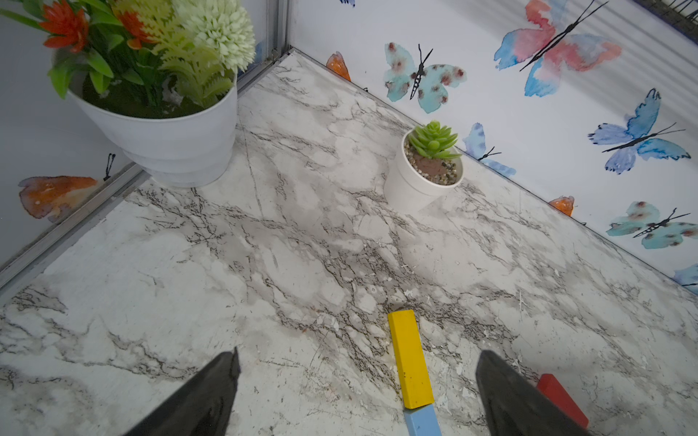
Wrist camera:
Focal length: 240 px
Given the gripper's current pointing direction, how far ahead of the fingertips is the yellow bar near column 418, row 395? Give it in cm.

Around 9.0 cm

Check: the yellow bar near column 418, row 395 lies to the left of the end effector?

No

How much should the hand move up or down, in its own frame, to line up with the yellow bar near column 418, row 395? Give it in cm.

18.2 cm down

